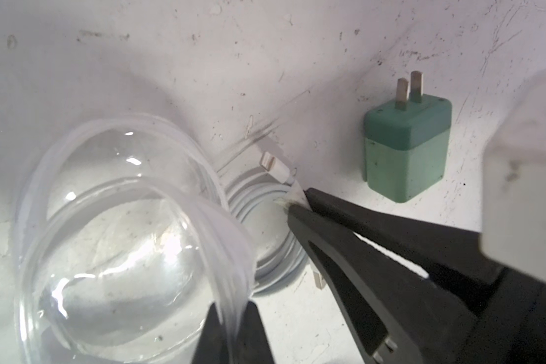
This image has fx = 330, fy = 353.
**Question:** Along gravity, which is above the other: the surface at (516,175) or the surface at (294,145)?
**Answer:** The surface at (516,175).

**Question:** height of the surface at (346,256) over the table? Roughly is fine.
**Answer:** 5cm.

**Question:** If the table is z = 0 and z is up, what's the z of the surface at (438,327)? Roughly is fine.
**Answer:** 8cm.

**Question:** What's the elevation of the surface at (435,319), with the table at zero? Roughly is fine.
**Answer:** 8cm.

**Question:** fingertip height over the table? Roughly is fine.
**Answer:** 6cm.

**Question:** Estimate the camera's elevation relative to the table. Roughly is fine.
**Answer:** 12cm.

